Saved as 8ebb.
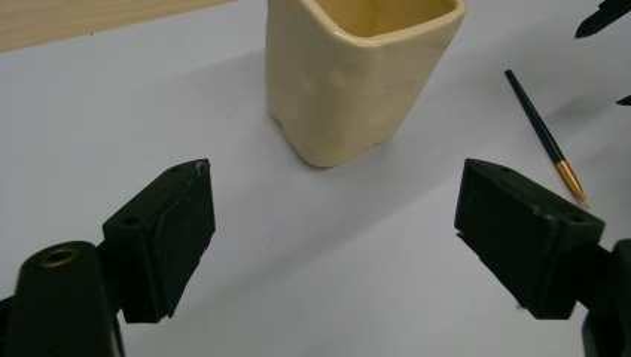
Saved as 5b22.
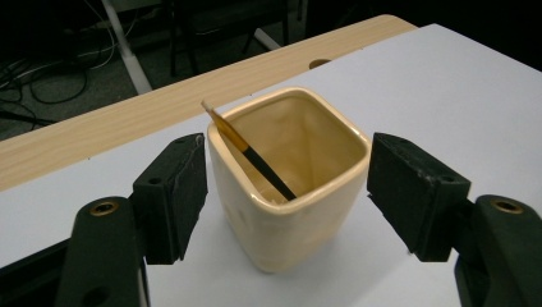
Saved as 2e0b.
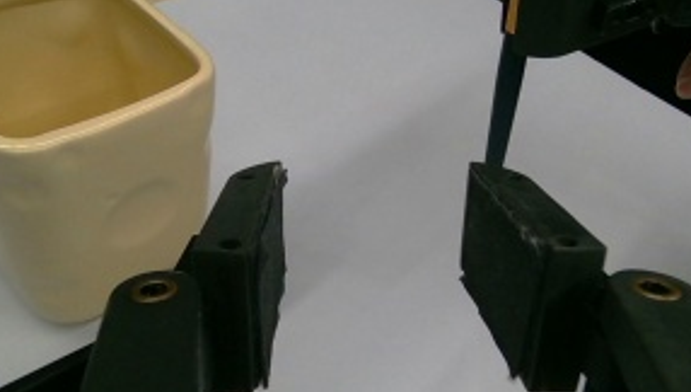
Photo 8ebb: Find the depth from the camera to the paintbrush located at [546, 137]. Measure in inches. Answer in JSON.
{"answer_in": 10.9}
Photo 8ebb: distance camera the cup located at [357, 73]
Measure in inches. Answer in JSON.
{"answer_in": 5.9}
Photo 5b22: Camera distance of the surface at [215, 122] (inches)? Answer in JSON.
{"answer_in": 6.6}
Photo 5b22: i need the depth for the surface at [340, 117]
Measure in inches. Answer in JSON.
{"answer_in": 7.0}
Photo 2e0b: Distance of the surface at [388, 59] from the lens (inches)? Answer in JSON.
{"answer_in": 16.7}
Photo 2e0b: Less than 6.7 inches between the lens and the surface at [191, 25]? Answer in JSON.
{"answer": false}
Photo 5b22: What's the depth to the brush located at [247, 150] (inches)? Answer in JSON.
{"answer_in": 6.9}
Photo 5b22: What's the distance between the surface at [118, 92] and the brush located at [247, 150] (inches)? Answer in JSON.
{"answer_in": 54.4}
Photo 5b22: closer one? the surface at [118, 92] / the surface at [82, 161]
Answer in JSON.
{"answer": "surface at [82, 161]"}
